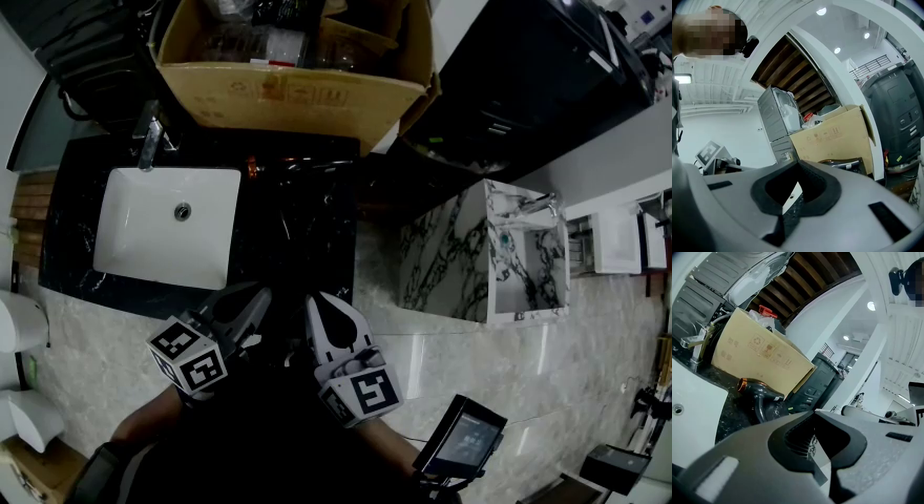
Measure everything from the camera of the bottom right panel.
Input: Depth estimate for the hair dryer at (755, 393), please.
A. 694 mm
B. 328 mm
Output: B.
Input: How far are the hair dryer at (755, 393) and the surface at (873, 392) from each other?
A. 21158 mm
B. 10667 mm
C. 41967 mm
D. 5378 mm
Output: D.
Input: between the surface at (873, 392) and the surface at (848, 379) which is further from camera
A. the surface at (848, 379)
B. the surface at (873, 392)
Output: B.
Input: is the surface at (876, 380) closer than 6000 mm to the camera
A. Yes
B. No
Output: A.
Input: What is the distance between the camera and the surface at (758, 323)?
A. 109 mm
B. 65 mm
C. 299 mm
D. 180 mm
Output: C.
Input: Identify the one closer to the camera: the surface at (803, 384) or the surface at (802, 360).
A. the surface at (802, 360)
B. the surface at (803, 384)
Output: A.
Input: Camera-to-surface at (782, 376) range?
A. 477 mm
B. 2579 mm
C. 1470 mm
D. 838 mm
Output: A.
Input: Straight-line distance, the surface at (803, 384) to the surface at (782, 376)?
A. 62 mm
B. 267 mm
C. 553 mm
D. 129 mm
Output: C.
